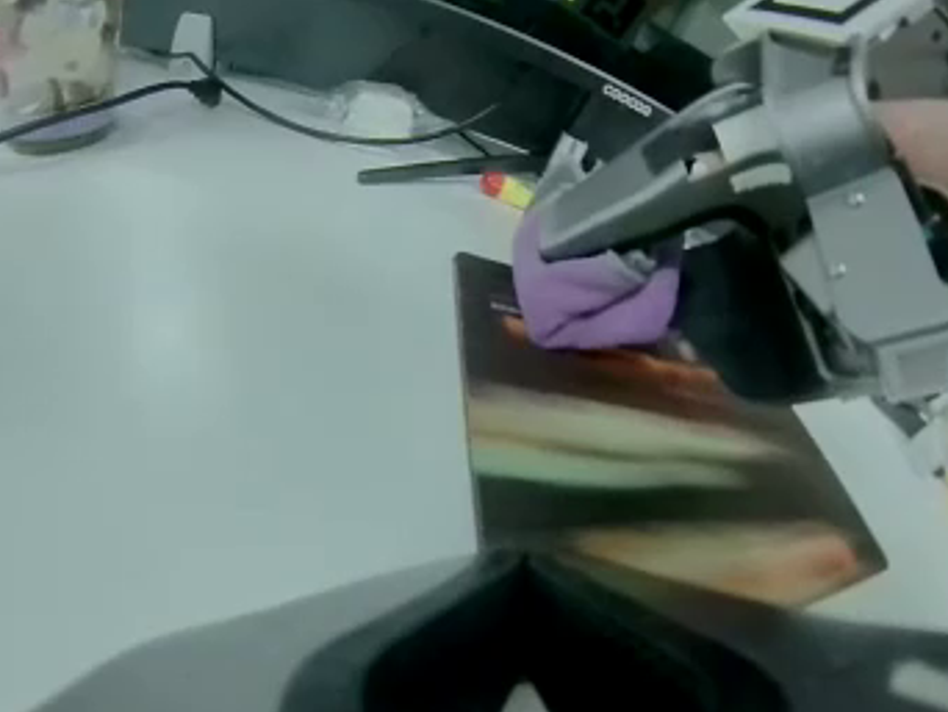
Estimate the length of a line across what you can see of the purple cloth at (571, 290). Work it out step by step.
True size ~ 7.7 cm
Endpoints: (512, 270), (669, 325)
Size in the image = sqrt((669 - 512)**2 + (325 - 270)**2) = 166 px
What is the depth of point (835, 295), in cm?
9.3
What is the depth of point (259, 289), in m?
0.153
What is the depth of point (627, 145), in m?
0.412
